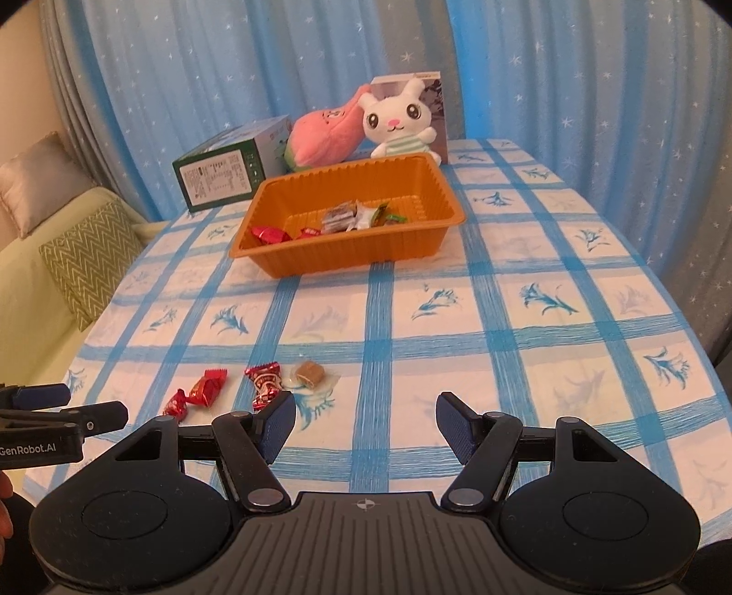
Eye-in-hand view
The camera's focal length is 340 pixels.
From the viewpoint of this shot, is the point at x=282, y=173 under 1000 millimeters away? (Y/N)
Y
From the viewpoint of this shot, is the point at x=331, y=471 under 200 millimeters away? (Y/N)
N
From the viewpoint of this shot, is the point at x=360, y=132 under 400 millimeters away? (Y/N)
N
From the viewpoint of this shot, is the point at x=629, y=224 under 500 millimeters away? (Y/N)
N
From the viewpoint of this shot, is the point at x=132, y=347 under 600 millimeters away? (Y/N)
Y
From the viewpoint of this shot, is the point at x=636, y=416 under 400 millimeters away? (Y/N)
Y
